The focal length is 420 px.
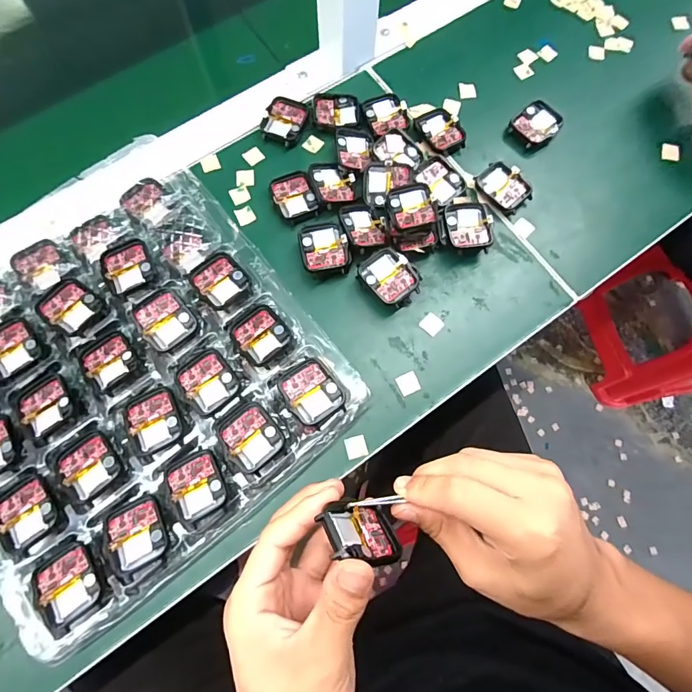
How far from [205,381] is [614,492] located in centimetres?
111.0

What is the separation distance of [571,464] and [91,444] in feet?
3.57

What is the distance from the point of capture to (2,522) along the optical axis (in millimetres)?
276

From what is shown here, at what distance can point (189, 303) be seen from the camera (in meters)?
0.32

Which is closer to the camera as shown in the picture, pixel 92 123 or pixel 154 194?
pixel 154 194

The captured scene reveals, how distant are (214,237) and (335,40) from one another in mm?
213

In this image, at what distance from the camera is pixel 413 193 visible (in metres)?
0.35

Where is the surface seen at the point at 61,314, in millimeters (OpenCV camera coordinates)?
(-214, -23, 313)

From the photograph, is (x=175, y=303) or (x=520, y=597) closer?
(x=520, y=597)

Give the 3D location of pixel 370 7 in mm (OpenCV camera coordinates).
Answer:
(21, -290, 358)

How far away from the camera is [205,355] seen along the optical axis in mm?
309

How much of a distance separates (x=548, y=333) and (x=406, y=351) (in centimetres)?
91.6

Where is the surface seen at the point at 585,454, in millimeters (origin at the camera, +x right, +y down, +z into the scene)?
(605, 273, 1055)

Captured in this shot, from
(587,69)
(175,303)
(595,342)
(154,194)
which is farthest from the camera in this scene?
(595,342)

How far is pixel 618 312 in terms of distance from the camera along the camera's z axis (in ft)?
3.81

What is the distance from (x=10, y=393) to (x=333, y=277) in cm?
25.7

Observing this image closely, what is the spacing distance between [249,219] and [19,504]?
0.889 feet

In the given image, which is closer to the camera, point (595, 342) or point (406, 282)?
point (406, 282)

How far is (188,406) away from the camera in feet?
0.98

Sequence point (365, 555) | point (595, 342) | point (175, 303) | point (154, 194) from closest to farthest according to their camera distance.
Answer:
1. point (365, 555)
2. point (175, 303)
3. point (154, 194)
4. point (595, 342)

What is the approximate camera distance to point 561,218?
0.37 metres

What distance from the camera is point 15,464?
285 mm

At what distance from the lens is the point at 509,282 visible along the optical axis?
353 mm
